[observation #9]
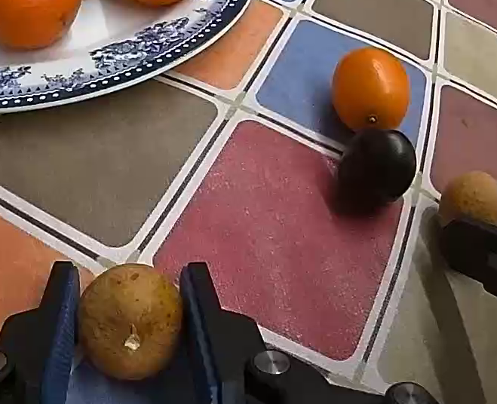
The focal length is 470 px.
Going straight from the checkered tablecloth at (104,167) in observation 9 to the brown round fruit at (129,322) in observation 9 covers 0.063m.
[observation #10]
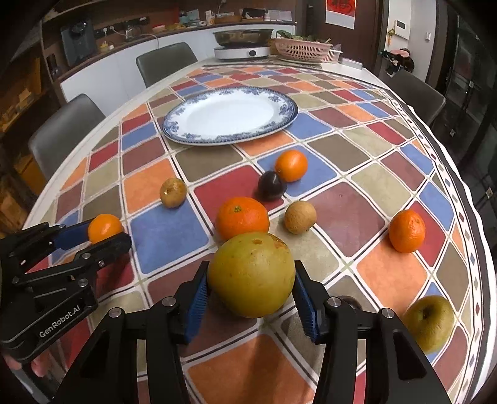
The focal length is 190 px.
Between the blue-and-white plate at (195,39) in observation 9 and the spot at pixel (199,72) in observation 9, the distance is 0.015m.
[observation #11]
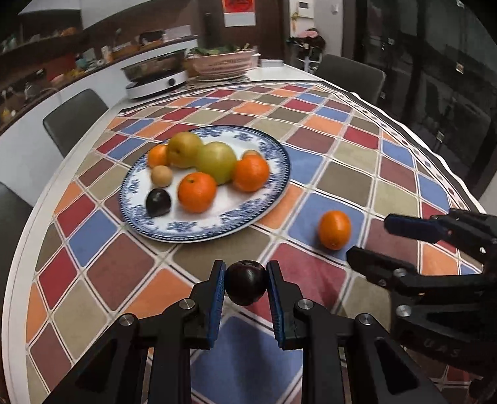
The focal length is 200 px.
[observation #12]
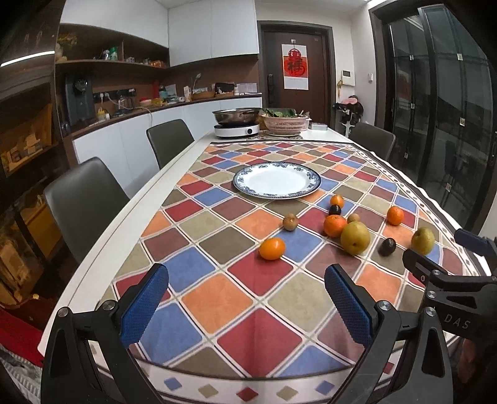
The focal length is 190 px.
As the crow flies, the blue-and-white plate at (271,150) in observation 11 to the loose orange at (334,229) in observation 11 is 0.145m.
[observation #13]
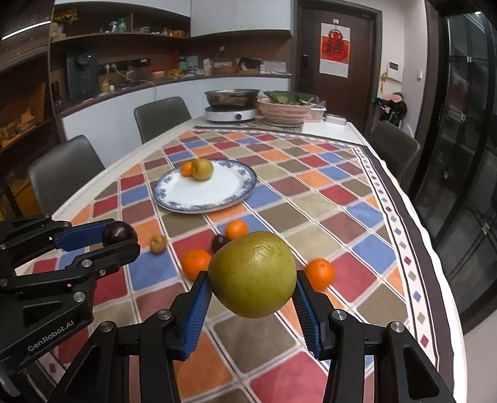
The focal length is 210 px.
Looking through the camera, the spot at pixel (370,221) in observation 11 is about 0.188m away.
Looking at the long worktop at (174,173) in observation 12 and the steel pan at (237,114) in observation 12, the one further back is the steel pan.
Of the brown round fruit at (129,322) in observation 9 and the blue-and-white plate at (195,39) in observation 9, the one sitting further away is the blue-and-white plate.
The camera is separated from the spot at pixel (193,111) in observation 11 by 0.423m.
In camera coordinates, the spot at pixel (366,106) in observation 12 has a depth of 1.673m.
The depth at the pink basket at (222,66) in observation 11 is 0.568m.
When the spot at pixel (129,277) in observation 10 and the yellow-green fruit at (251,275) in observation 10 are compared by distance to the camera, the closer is the yellow-green fruit at (251,275) in observation 10.
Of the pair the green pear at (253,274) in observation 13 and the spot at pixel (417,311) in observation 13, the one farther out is the spot at pixel (417,311) in observation 13.
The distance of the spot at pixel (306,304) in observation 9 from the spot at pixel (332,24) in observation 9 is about 0.139m.
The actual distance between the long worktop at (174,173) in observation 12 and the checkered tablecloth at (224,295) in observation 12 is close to 0.474m.
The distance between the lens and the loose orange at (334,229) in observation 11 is 0.155m.
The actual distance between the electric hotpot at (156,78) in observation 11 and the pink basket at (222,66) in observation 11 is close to 0.233m.
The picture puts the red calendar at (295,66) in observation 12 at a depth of 1.921m.
